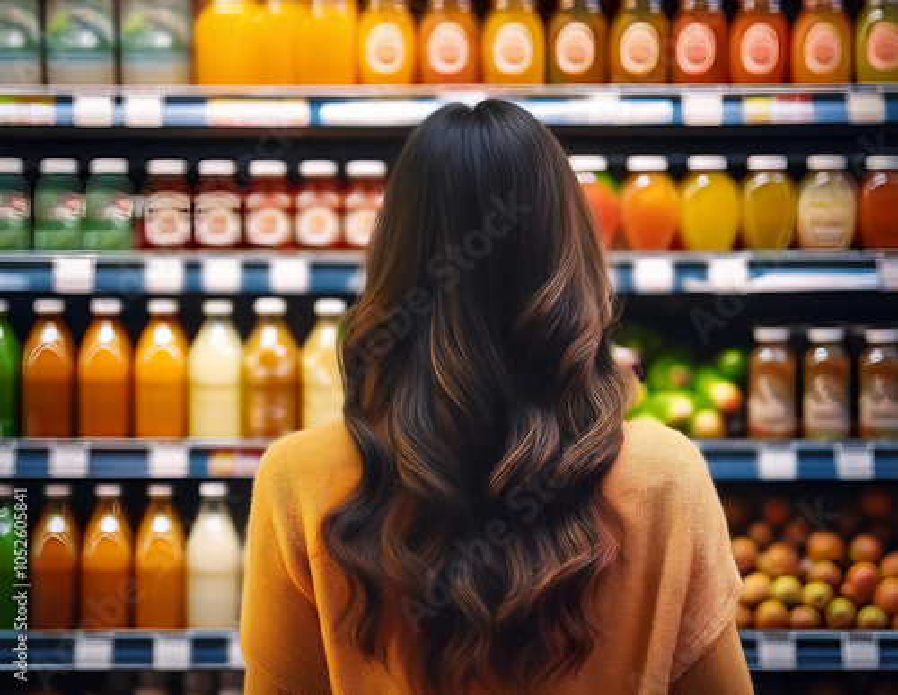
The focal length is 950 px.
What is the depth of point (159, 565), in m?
2.244
